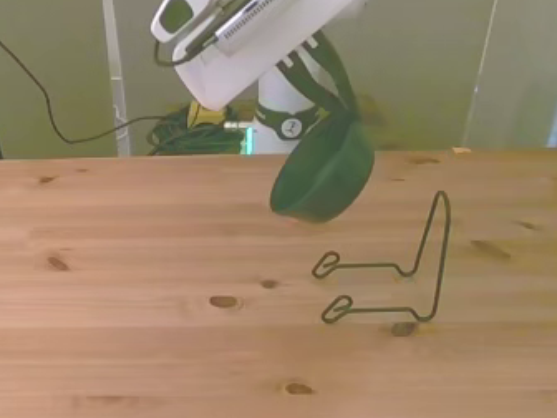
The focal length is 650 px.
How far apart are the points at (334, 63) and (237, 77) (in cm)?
8.7
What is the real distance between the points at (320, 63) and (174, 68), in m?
0.131
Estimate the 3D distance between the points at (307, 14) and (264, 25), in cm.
3.8
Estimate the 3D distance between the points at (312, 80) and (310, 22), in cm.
5.5
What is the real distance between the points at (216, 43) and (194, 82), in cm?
3.9
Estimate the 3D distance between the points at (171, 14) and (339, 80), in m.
0.163
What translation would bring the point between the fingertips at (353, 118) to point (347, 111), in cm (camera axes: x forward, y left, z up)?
-0.7, 0.8, 0.5
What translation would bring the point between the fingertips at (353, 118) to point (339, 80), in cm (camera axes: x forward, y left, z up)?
-2.7, 2.0, 3.1
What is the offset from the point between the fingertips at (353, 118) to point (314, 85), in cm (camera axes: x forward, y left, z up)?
-2.3, 4.2, 2.7
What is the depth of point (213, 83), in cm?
59.9
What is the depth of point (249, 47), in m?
0.581
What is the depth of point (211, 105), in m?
0.609
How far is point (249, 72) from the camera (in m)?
0.591
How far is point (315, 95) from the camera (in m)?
0.603
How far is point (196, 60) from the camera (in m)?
0.590
